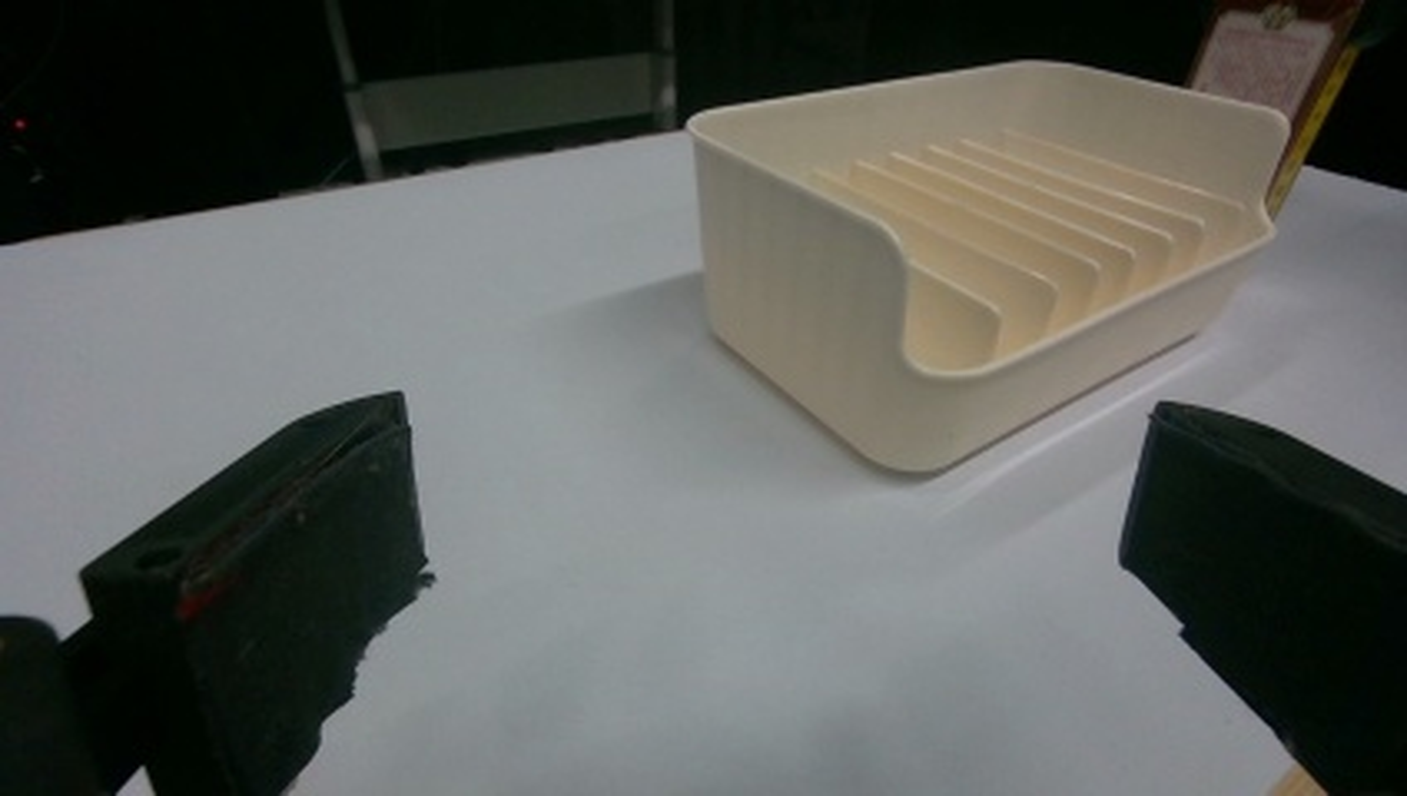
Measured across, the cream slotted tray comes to 10 inches.
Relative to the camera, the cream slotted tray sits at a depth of 11 inches.
